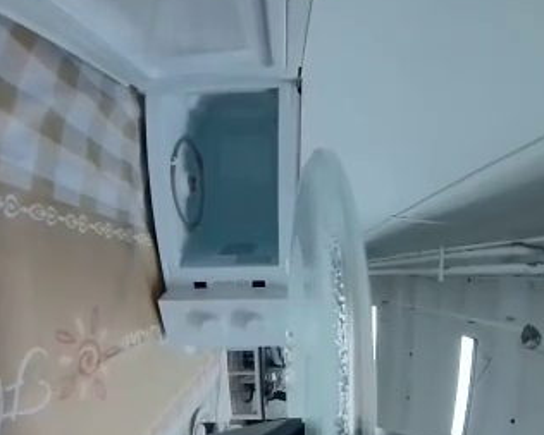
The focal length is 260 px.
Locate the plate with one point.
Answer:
(326, 365)

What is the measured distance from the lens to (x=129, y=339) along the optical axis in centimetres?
32.8

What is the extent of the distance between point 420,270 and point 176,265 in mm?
3243

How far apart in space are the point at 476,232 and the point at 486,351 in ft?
5.072

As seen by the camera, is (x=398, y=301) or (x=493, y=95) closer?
(x=493, y=95)

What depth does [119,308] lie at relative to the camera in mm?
320

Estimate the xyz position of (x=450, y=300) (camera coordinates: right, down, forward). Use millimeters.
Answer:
(2706, 1120, 3263)

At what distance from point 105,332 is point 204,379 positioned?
409 millimetres

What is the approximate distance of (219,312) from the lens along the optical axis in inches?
15.66

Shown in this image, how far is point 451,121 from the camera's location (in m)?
0.943

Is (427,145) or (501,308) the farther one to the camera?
(501,308)

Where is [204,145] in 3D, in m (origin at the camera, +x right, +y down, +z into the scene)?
(-0.151, -0.163, 0.604)

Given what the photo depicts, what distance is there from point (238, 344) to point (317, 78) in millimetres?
822

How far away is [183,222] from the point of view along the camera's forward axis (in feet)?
1.603

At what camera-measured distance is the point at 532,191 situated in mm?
1396

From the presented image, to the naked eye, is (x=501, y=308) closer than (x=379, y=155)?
No

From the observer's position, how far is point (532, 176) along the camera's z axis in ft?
3.914

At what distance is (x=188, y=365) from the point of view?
1.664 ft
